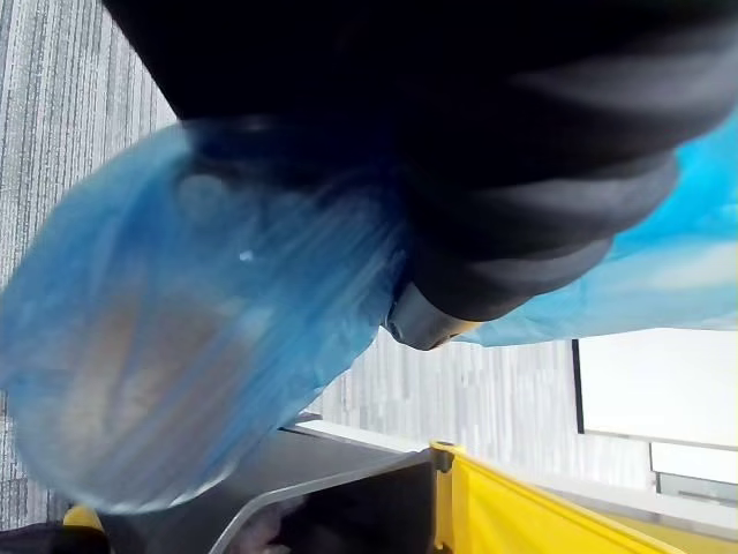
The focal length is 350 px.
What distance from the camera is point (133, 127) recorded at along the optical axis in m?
0.56

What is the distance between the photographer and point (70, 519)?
45.2 cm

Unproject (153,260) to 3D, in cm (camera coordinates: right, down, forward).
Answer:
(-5.2, -0.6, 8.1)

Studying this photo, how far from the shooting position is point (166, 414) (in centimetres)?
9.0

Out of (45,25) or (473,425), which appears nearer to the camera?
(45,25)

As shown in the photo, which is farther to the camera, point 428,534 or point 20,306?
point 428,534

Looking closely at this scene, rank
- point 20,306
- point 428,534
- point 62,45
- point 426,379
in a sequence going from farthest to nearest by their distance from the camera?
point 426,379
point 62,45
point 428,534
point 20,306

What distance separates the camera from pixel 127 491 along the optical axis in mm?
93

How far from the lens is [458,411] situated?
1.15 metres

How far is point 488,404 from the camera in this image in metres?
1.29

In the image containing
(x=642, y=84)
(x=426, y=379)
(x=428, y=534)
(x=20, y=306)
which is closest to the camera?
(x=642, y=84)

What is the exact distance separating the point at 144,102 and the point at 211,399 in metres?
0.67

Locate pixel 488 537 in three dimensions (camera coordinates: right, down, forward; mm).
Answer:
(117, 265, 372)

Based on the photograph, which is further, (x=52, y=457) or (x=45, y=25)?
(x=45, y=25)

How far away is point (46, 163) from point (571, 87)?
66.7 cm

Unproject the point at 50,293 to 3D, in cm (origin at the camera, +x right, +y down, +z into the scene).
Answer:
(-7.5, 0.1, 7.9)

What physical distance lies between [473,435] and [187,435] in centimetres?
126.3

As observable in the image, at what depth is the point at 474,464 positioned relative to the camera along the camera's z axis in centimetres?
40.4

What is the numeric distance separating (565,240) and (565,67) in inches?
1.08

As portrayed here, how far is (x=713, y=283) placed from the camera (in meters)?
0.13

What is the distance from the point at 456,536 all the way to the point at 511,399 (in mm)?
1142

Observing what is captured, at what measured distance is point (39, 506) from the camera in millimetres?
448
